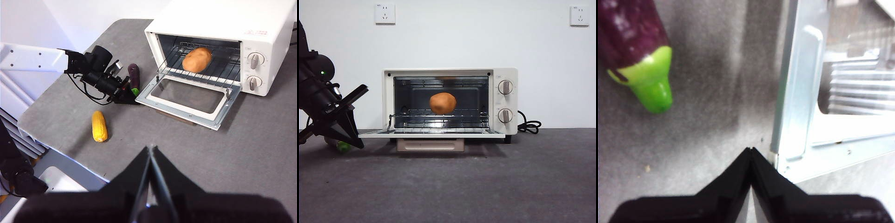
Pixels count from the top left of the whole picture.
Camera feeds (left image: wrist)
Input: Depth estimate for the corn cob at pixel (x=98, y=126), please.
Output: It's 26.9 in away.
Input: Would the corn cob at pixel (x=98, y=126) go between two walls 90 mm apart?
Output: Yes.
